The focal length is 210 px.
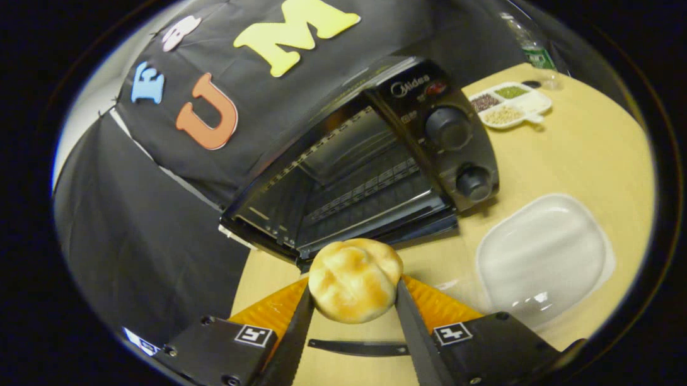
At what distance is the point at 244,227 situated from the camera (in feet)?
0.941

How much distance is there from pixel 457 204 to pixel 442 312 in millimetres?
178

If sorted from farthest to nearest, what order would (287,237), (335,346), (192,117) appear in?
(192,117), (287,237), (335,346)

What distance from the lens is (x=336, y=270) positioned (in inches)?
4.81

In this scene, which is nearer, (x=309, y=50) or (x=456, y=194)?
(x=456, y=194)

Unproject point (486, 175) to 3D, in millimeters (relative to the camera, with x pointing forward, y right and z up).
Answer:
(173, 150, 23)

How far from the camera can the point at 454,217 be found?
22.6 centimetres

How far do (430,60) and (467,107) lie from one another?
5.4 centimetres

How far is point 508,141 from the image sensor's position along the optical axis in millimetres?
248

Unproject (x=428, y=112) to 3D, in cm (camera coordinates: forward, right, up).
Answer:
(14.3, 6.9, 7.6)

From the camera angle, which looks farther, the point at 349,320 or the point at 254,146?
the point at 254,146

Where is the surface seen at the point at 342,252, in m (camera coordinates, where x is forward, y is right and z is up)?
(0.131, -0.001, -0.046)

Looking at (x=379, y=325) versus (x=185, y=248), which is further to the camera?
(x=185, y=248)

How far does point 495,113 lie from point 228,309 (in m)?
1.351

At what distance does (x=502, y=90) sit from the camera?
300mm

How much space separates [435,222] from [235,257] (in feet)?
2.383

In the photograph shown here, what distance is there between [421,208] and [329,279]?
6.94 inches

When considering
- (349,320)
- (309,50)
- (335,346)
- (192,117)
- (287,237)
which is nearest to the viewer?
(349,320)

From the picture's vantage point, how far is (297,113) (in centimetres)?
58.2

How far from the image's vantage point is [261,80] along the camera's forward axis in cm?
50.4

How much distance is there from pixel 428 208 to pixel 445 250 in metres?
0.069

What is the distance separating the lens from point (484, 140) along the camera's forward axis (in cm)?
15.0

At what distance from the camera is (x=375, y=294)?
0.110m
